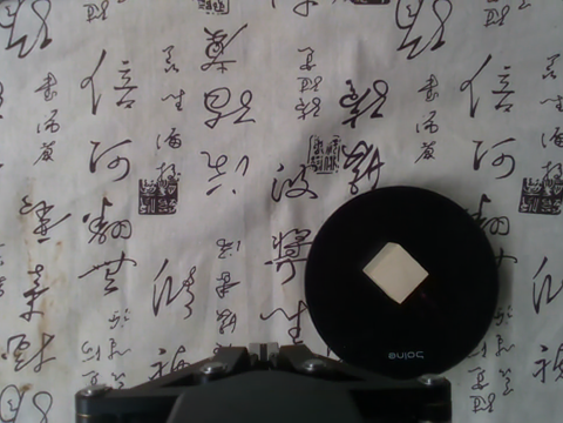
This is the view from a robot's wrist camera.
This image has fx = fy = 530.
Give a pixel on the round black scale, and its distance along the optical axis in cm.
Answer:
<364, 323>, 40.8 centimetres
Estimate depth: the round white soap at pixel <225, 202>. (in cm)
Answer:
Not in view
